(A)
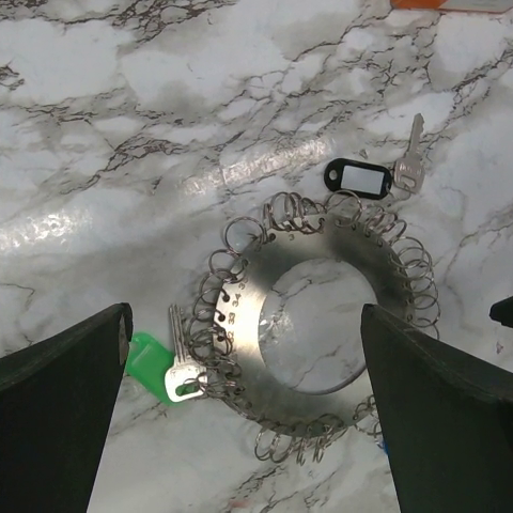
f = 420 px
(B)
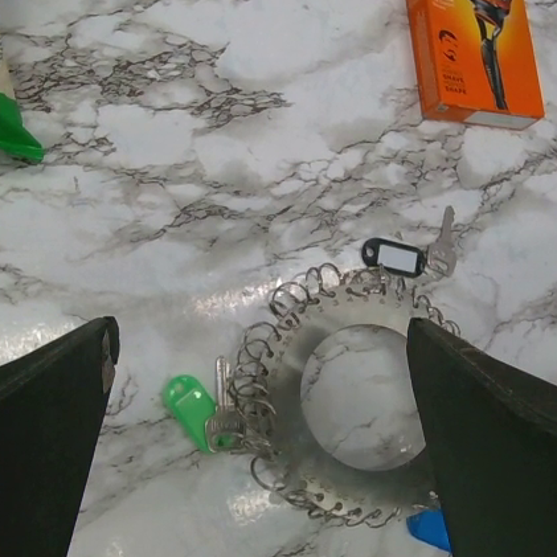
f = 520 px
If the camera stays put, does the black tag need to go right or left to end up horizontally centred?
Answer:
left
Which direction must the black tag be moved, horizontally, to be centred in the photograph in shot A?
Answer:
left
